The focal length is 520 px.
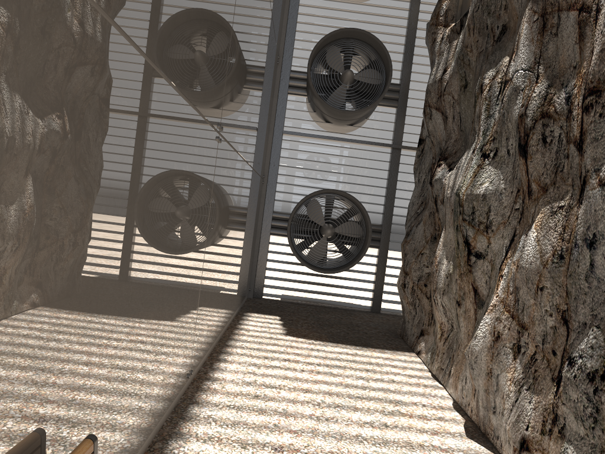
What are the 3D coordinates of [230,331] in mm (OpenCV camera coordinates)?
(-1088, 1567, 7874)

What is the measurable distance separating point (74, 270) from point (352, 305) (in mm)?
9465

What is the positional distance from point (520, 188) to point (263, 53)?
4.69 m

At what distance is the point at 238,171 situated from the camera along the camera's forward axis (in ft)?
22.4

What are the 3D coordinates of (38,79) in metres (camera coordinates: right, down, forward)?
(-0.84, -0.47, 1.66)

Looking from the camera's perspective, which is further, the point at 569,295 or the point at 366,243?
the point at 366,243

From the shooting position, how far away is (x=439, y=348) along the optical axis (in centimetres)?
690

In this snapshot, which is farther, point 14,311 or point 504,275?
point 504,275

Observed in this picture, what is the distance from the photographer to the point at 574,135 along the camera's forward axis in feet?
13.0

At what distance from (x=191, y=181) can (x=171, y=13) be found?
140cm

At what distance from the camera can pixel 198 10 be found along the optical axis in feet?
11.8

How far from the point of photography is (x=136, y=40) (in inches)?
98.0

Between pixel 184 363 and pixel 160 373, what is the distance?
0.92 m

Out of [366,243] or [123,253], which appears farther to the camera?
[366,243]

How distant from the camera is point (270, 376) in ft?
19.5

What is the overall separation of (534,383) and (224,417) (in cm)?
260

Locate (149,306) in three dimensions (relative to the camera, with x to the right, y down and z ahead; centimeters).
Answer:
(-97, 50, 330)

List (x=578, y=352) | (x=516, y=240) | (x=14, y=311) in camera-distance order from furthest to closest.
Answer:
1. (x=516, y=240)
2. (x=578, y=352)
3. (x=14, y=311)

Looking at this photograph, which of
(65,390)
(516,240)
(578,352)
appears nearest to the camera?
(65,390)

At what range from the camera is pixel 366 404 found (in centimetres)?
539

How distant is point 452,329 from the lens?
6733 millimetres

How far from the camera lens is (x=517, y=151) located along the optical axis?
16.2ft

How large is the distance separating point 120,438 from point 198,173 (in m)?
2.11
